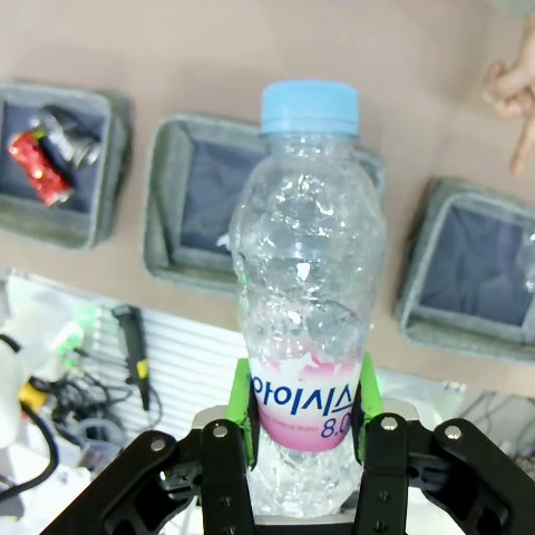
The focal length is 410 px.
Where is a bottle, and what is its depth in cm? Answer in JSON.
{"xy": [305, 240], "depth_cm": 10.3}
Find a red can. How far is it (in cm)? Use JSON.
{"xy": [54, 190], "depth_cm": 52.5}
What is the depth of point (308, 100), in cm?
10.1
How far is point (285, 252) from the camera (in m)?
0.104
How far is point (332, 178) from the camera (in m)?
0.104
